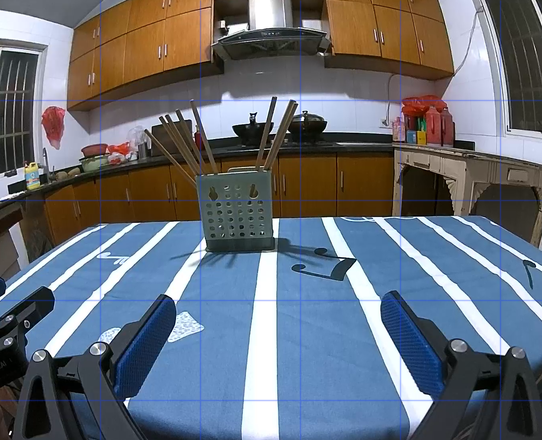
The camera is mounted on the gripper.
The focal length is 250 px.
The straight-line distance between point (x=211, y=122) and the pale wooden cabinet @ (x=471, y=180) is two hundred one centimetres.
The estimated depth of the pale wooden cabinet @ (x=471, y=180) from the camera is seventy-four centimetres.
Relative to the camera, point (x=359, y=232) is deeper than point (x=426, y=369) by forty-five centimetres.
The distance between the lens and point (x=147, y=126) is two hundred nine centimetres.
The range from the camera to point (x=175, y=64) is one hundred fifty-seven centimetres.
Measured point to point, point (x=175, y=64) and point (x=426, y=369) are two hundred fourteen centimetres apart.
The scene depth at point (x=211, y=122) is two hundred six centimetres.
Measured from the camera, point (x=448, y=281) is twenty-nine centimetres away.
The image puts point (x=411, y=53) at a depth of one hundred forty-one centimetres.
